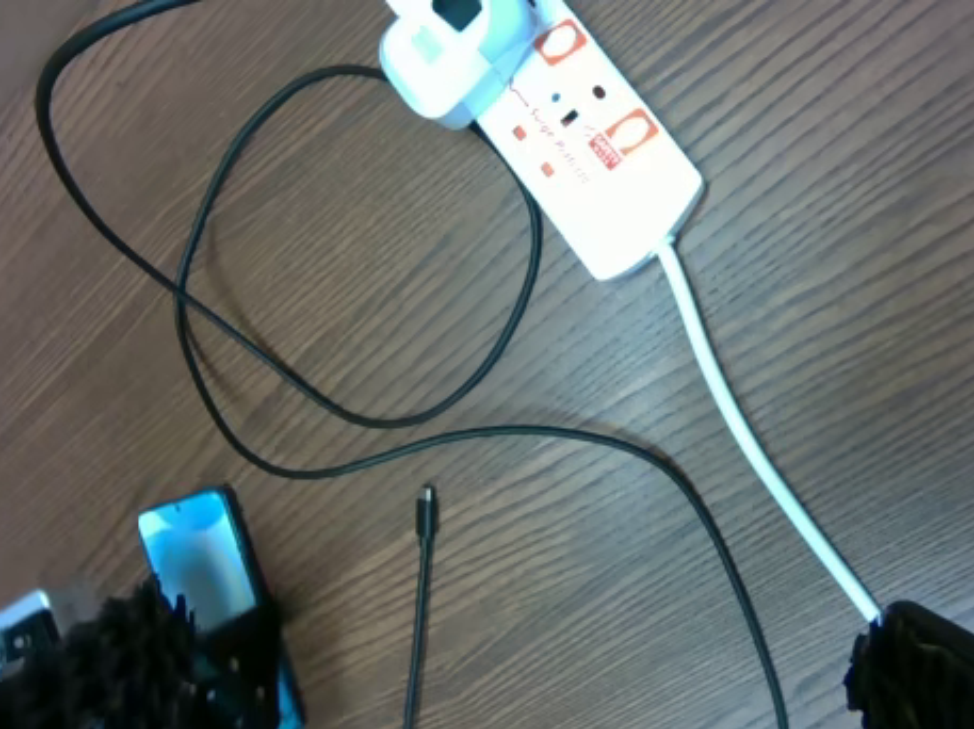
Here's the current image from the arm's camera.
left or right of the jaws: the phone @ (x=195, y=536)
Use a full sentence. In this image, the phone @ (x=195, y=536) sits on the gripper's left.
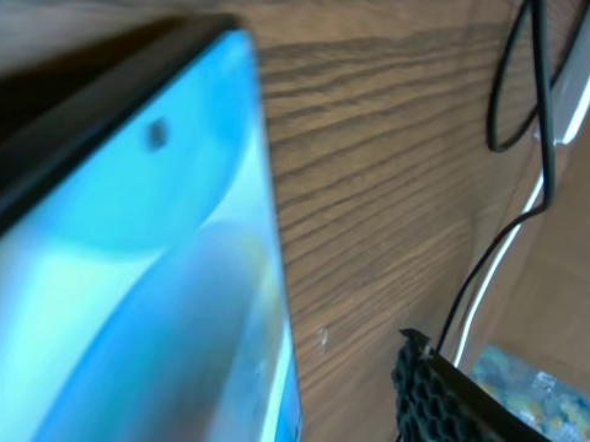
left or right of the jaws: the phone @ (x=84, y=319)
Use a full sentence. In this image, the phone @ (x=84, y=319) sits on the gripper's left.
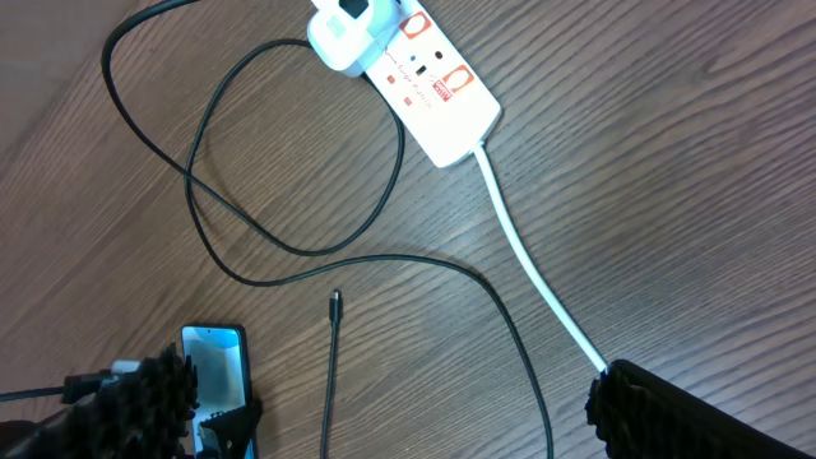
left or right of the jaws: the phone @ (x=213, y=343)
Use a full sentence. In this image, the phone @ (x=213, y=343) sits on the gripper's left.
